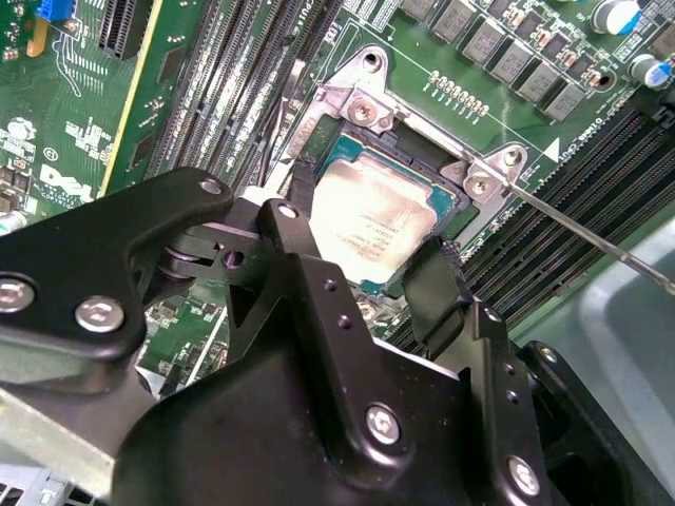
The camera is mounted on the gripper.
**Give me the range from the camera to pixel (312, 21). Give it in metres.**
Close to 0.119 m.

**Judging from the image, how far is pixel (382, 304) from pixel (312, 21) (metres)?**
My estimate is 0.108 m.

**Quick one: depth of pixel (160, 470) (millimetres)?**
Roughly 50 mm from the viewpoint.

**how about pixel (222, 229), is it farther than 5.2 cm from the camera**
yes

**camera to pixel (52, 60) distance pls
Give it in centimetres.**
Pixel (52, 60) sits about 13.2 cm away.

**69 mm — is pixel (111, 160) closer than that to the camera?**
no

